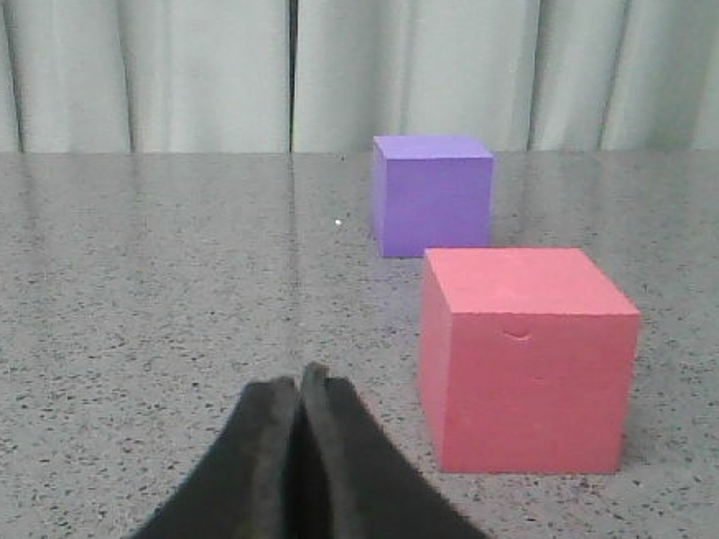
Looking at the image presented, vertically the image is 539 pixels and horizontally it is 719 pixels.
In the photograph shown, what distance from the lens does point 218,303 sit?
15.94 inches

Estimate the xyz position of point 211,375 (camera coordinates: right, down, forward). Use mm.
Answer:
(-62, 45, 336)

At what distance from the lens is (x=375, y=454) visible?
0.094 metres

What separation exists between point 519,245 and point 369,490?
1.387ft

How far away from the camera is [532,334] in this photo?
26.3 centimetres

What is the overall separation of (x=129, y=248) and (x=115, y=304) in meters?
0.083

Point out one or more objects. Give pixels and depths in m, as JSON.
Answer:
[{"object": "pinkish-red cube", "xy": [525, 359], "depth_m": 0.266}, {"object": "purple cube", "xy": [431, 193], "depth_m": 0.457}]

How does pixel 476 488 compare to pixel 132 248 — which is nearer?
pixel 476 488

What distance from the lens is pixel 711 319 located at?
40.3 cm

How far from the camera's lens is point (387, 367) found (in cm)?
34.8

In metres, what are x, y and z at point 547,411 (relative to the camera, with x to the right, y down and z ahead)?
(0.061, 0.047, 0.274)

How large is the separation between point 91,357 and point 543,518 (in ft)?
0.652

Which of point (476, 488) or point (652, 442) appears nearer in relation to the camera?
point (476, 488)

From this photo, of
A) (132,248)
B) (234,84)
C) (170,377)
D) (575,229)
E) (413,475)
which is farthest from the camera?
(234,84)

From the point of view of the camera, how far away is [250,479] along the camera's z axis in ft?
0.286

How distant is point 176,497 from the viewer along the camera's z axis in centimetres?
8.4

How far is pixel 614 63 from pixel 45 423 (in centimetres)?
58.6

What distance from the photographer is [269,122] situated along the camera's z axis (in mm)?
702
